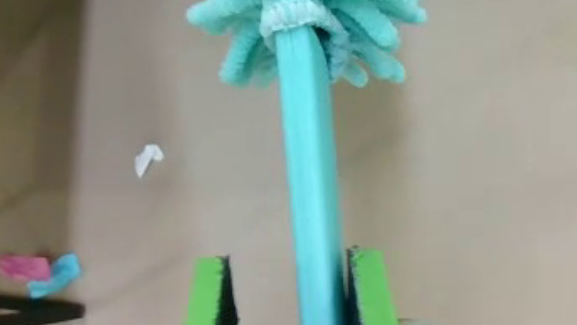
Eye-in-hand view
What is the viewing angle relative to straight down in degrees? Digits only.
11

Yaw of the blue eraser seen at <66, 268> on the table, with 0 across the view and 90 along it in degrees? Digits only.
37

